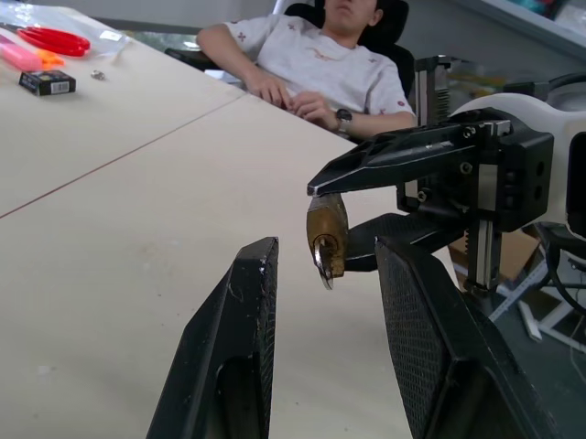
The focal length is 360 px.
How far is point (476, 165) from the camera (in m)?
0.142
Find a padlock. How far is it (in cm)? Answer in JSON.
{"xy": [327, 234], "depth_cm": 11.4}
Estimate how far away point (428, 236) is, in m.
0.153
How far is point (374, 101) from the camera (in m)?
0.955
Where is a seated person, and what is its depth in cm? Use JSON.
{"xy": [315, 63], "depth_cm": 97.4}
